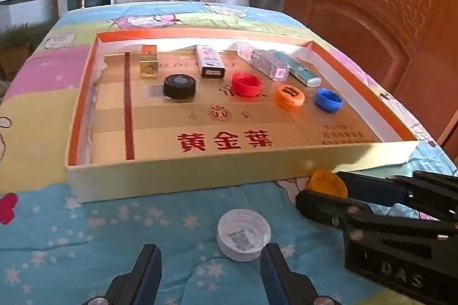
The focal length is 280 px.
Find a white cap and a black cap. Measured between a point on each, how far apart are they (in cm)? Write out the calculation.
White cap: at (244, 231), depth ~ 15.5 cm
Black cap: at (176, 85), depth ~ 23.2 cm
Difference in the image plane ~ 12.3 cm
Depth difference = 23.2 - 15.5 = 7.7 cm
Distance = sqrt(difference in the image plane**2 + depth difference**2) = sqrt(12.3**2 + 7.7**2) = 14.5 cm
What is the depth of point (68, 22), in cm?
40.9
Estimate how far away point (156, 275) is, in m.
0.11
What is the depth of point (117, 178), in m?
0.15
